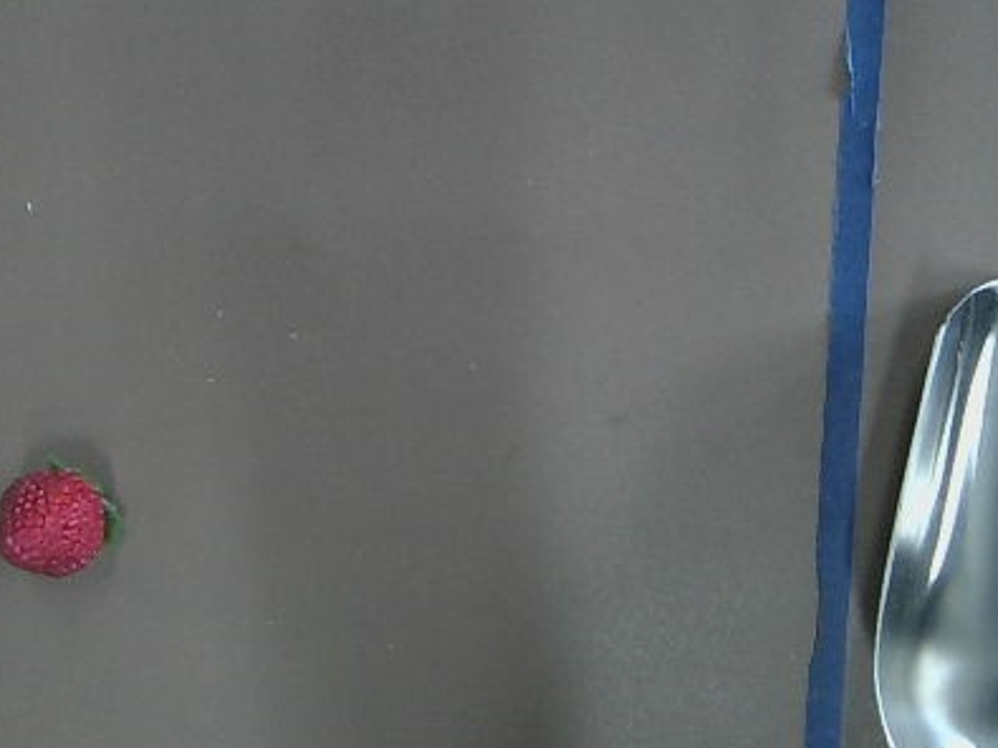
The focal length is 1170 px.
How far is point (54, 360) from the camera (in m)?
0.36
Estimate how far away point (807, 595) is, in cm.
33.4
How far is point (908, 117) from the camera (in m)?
0.32
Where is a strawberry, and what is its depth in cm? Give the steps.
Position in the image: (56, 516)
Edge pixels: (2, 496), (101, 546)
Size in pixels = sqrt((101 - 2)^2 + (546 - 496)^2) = 111 px
Actual size ≈ 3.2 cm
Depth = focal length * actual size / size in pixels = 1170 * 3.2 / 111 = 33.7 cm
